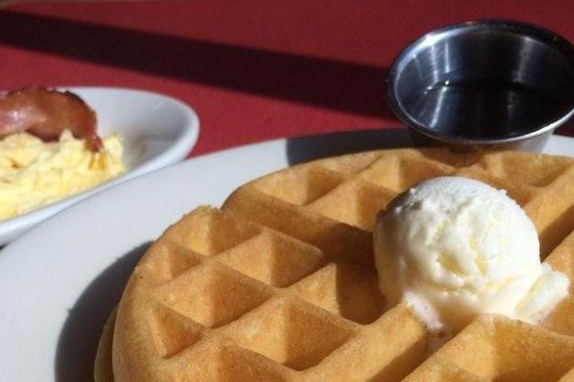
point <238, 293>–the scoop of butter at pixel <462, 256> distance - 6.2 centimeters
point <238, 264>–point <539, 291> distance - 8.0 centimeters
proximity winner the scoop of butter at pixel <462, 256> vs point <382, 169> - the scoop of butter at pixel <462, 256>
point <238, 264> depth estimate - 36.2 centimeters
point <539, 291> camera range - 33.6 centimeters
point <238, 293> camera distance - 35.2 centimeters
